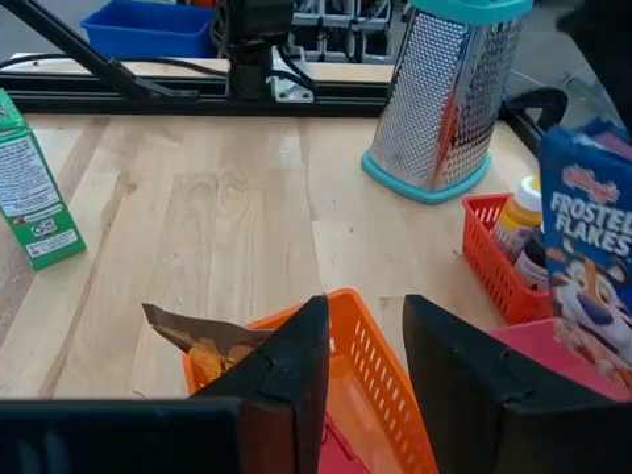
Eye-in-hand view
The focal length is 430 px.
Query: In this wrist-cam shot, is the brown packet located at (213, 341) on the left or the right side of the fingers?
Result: left
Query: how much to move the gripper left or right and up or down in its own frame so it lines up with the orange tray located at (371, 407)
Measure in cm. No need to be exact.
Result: right: 2 centimeters; down: 15 centimeters
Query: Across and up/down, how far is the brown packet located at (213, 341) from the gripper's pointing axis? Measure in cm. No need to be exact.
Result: left: 6 centimeters; down: 5 centimeters
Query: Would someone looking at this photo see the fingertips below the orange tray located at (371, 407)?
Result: no
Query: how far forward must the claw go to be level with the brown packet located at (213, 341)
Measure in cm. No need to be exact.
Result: 7 centimeters
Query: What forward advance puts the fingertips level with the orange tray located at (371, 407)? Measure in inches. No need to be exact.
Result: 5 inches
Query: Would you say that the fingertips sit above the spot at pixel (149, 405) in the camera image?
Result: yes
